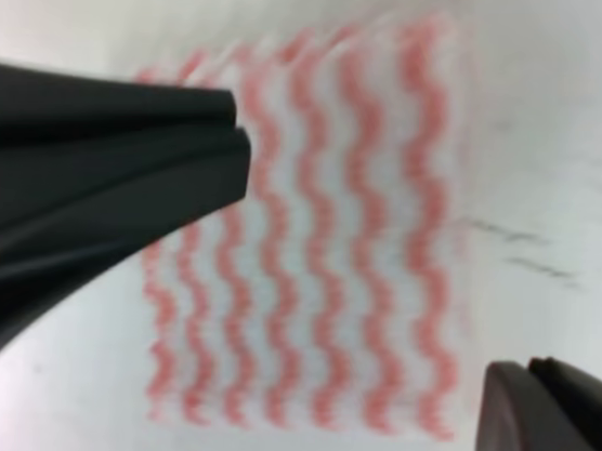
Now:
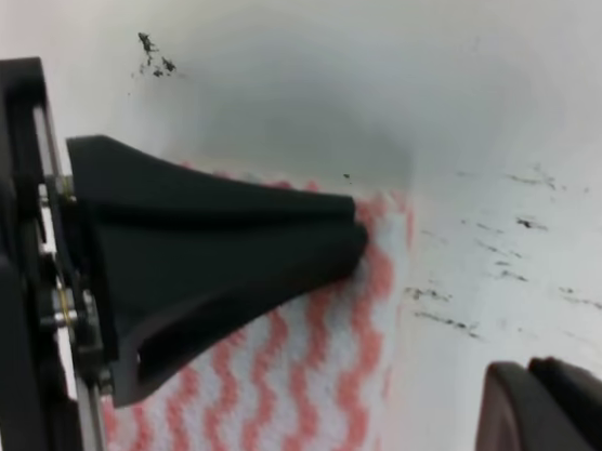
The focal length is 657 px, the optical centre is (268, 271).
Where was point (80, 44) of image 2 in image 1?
out of view
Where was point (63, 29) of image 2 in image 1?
out of view
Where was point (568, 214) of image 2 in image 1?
out of view
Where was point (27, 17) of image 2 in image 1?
out of view
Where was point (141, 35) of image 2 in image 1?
out of view
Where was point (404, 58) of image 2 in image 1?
out of view
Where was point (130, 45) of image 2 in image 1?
out of view
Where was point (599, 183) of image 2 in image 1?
out of view
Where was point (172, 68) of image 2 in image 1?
out of view
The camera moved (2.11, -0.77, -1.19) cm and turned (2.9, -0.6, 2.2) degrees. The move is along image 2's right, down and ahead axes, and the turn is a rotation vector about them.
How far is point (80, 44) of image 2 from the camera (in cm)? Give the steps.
Match in image 1: out of view, so can't triangulate
Depth: about 20.6 cm
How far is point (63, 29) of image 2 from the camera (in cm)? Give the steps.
Match in image 1: out of view, so can't triangulate
Depth: about 20.7 cm
